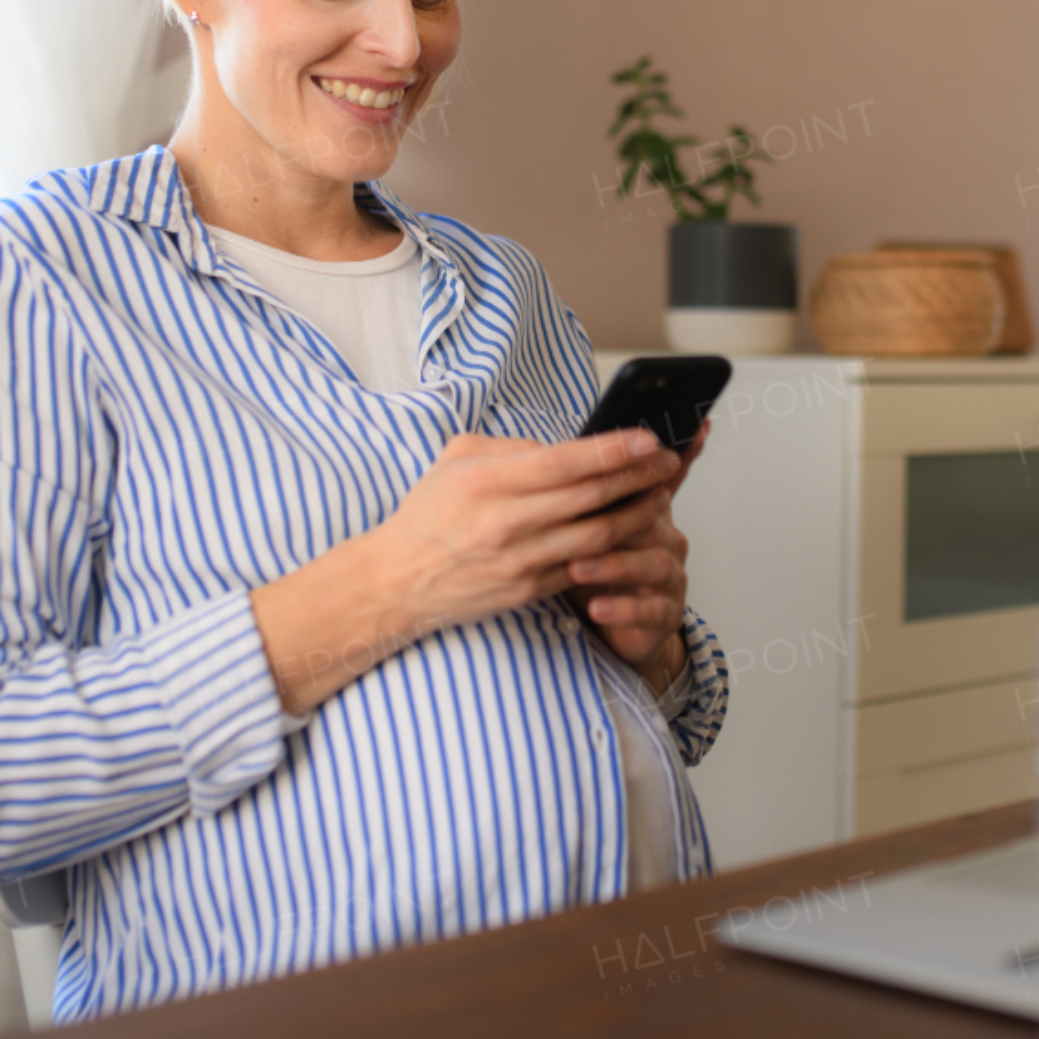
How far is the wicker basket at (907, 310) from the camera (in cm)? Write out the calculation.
Endpoints: (810, 304), (1004, 304)
Physical size ≈ 26.3 cm
Size in pixels = 1004 - 810 = 194 px
Focal length ≈ 1690 px
Depth = focal length × physical size / size in pixels = 1690 × 26.3 / 194 = 229.1 cm
